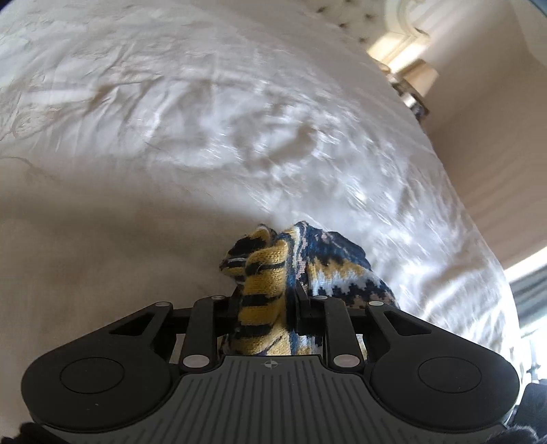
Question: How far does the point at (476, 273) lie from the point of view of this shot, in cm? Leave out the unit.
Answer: 53.4

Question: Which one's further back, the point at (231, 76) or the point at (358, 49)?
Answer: point at (358, 49)

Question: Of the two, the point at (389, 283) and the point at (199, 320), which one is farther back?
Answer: point at (389, 283)

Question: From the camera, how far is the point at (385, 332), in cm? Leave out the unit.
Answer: 6.9

